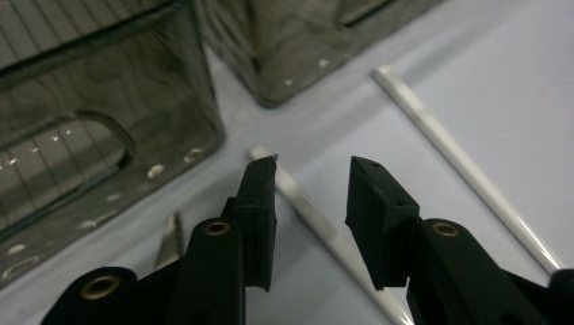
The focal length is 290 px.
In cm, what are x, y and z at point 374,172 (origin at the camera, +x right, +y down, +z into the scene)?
(2.5, 0.3, 8.6)

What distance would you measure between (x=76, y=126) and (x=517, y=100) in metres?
0.192

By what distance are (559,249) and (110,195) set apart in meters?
0.184

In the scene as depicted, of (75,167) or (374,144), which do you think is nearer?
(75,167)

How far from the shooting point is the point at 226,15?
0.111m

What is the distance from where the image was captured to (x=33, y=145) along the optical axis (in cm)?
7.0

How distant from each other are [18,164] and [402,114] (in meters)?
0.146

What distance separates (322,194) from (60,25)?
0.542 feet

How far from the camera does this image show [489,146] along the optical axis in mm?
142

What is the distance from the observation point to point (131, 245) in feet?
0.389

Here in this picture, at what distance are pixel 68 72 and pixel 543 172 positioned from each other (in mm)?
186

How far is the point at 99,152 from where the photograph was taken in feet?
0.280

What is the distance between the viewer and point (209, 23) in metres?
0.134

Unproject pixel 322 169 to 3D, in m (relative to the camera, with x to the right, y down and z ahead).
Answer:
(0.016, 0.003, 0.134)

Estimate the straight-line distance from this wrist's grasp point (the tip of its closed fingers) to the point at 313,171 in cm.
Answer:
2.1

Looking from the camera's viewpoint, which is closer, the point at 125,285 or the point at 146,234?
the point at 125,285

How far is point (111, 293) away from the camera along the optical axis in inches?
2.09

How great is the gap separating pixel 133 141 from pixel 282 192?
63mm

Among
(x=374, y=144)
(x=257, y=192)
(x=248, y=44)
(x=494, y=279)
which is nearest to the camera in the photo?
(x=494, y=279)

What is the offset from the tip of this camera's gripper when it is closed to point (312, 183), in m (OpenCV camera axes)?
(0.002, 0.002, 0.018)

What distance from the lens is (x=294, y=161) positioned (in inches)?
5.31

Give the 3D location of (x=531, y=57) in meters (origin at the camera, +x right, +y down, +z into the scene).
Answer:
(0.136, -0.059, 0.163)

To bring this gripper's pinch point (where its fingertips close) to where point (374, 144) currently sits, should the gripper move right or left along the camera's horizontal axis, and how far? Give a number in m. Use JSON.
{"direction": "right", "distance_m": 0.032}

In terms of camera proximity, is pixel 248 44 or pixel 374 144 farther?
pixel 374 144

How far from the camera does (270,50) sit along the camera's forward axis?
4.23 inches

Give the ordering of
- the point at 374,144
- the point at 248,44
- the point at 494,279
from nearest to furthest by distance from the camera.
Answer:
the point at 494,279 < the point at 248,44 < the point at 374,144

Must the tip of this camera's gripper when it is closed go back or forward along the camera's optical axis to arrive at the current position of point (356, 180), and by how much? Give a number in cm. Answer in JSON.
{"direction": "back", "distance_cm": 2.4}
